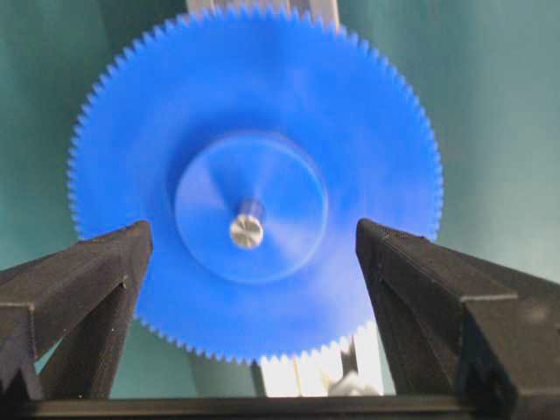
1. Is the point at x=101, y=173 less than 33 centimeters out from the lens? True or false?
true
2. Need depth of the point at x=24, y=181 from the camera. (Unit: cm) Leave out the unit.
28.8
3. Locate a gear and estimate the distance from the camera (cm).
x=255, y=184, 22.1 centimeters
